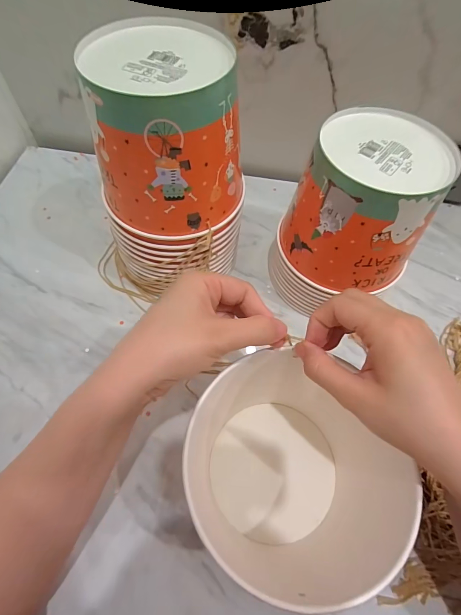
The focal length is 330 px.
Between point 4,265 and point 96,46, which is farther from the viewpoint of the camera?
point 4,265

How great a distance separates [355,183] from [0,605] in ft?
1.373

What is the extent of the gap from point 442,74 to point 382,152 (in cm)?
21.0

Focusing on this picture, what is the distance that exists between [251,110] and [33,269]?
15.17 inches

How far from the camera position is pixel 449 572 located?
0.308 m

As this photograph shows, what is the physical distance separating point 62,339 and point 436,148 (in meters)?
0.458

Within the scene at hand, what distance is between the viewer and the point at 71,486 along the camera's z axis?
0.221m

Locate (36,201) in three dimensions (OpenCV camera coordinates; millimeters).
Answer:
(-301, -163, 511)

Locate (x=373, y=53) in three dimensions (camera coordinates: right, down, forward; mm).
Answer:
(178, -315, 411)

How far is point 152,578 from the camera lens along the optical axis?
30.0cm

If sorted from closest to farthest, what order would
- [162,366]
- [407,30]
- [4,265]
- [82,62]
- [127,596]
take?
[162,366], [82,62], [127,596], [407,30], [4,265]

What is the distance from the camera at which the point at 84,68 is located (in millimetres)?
259

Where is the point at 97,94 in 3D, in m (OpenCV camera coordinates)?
(-0.100, -0.160, 0.248)

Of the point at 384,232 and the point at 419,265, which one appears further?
the point at 419,265

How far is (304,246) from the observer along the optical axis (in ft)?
1.202

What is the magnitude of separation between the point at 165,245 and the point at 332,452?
285 mm

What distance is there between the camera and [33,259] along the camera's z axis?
1.501ft

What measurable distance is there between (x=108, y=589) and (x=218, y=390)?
21.3 centimetres

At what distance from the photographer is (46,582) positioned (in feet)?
0.832

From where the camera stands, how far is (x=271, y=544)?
311 millimetres

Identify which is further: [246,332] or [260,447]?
[260,447]

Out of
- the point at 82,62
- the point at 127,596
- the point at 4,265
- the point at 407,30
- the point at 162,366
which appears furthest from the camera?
the point at 4,265

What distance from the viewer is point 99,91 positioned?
0.246 meters
